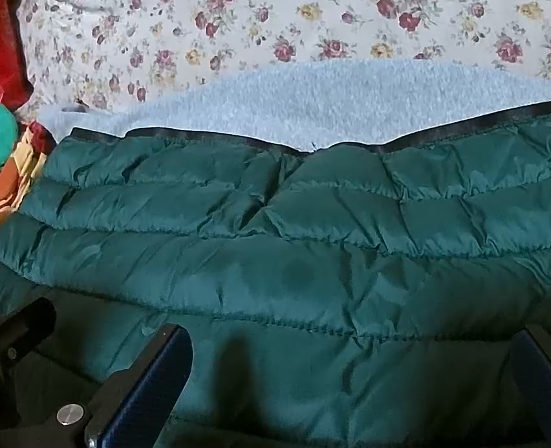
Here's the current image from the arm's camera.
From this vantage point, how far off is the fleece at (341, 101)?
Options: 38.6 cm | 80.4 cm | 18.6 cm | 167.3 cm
38.6 cm

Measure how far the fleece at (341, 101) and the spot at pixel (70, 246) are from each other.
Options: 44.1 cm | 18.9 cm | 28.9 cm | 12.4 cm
28.9 cm

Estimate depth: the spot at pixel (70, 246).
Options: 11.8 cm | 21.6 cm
21.6 cm

